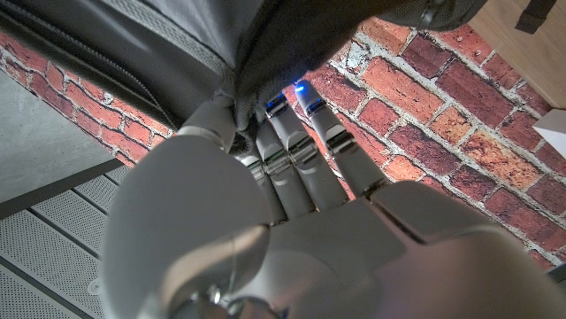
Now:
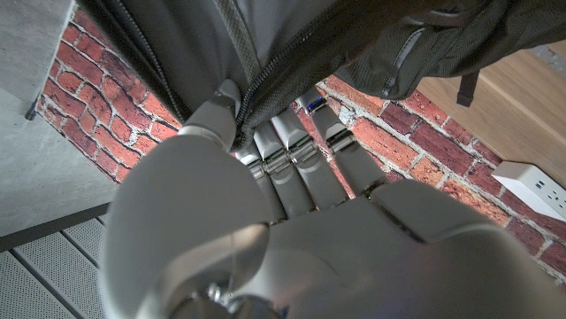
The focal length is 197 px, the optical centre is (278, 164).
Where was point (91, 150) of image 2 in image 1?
[68, 110]
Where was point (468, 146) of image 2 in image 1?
[510, 91]
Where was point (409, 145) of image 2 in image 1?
[434, 92]
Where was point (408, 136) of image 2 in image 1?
[434, 81]
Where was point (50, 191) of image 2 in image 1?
[49, 152]
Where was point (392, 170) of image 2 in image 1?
[408, 124]
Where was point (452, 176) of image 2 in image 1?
[481, 129]
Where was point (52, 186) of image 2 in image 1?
[49, 147]
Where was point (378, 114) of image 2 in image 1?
[399, 52]
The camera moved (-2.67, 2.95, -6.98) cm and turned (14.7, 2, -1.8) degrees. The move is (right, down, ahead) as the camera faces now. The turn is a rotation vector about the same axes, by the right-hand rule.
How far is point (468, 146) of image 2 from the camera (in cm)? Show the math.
Match in image 1: (510, 91)
Lens distortion: small, but non-square pixels can throw off triangulation
Estimated depth ≈ 53.0 cm
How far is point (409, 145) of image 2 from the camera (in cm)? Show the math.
Match in image 1: (434, 92)
Lens distortion: small, but non-square pixels can throw off triangulation
Estimated depth ≈ 54.7 cm
